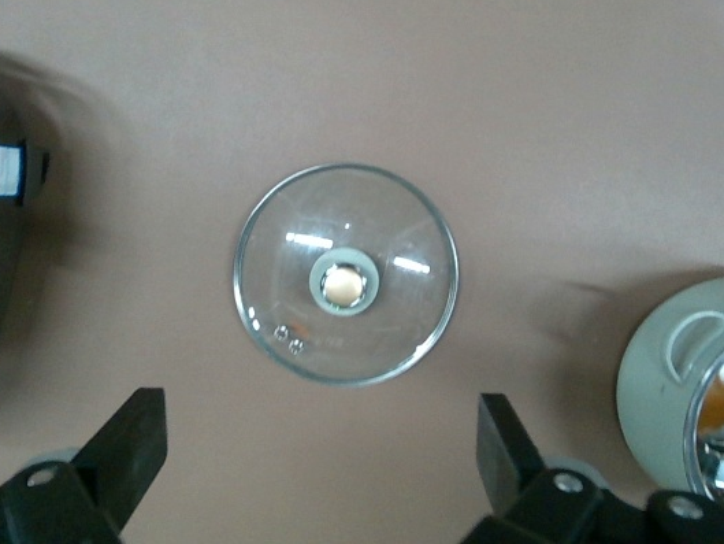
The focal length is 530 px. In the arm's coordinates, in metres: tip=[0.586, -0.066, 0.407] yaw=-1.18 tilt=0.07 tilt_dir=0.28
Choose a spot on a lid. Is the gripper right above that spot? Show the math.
Lid: pixel (346, 274)
Spot straight below the gripper: (344, 276)
Gap right in the picture ~ 0.004 m
Gap up in the picture ~ 0.001 m
Picture right, in the arm's axes = (cos(yaw), sin(yaw)) = (cos(-1.18), sin(-1.18)) = (0.381, -0.925)
Picture up, in the arm's axes = (-sin(yaw), cos(yaw)) = (0.925, 0.381)
Move = gap right * picture right + gap up * picture up = 0.004 * (0.381, -0.925) + 0.001 * (0.925, 0.381) = (0.002, -0.003) m
New position = tip + move = (0.586, -0.066) + (0.002, -0.003) = (0.588, -0.069) m
Length of the move = sqrt(0.002**2 + (-0.003)**2) = 0.004 m
Lined up (within 0.02 m)? 0.004 < 0.02, so yes
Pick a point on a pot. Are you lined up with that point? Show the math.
Pot: pixel (680, 366)
Spot straight below the gripper: (344, 276)
Gap right in the picture ~ 0.302 m
Gap up in the picture ~ -0.080 m
Picture right, in the arm's axes = (cos(yaw), sin(yaw)) = (cos(-1.18), sin(-1.18)) = (0.381, -0.925)
Picture up, in the arm's axes = (-sin(yaw), cos(yaw)) = (0.925, 0.381)
Move = gap right * picture right + gap up * picture up = 0.302 * (0.381, -0.925) + (-0.080) * (0.925, 0.381) = (0.041, -0.310) m
New position = tip + move = (0.586, -0.066) + (0.041, -0.310) = (0.627, -0.376) m
Length of the move = sqrt(0.041**2 + (-0.310)**2) = 0.313 m
Lined up (within 0.02 m)? 0.313 >= 0.02, so no
